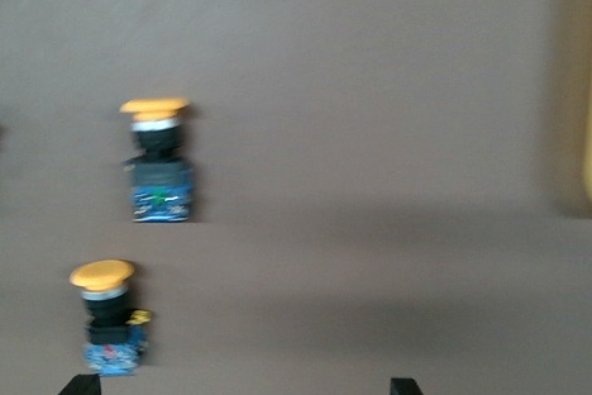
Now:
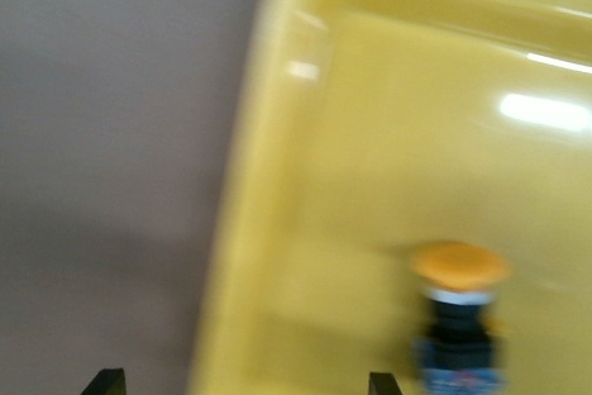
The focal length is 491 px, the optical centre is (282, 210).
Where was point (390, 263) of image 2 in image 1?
out of view
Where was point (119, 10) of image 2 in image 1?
out of view
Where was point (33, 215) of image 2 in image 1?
[423, 50]
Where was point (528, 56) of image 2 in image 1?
out of view
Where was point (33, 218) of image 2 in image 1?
[423, 52]
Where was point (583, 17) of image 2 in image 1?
out of view
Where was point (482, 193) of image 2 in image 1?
out of view
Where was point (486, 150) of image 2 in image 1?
out of view
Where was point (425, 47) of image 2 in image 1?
out of view
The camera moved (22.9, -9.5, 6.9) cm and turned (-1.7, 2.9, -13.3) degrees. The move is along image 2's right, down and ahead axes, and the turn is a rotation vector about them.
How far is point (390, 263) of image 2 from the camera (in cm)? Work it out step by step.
Match in image 1: out of view, so can't triangulate
Depth ≈ 25.2 cm
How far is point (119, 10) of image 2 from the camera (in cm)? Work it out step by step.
Match in image 1: out of view, so can't triangulate
Depth ≈ 22.9 cm
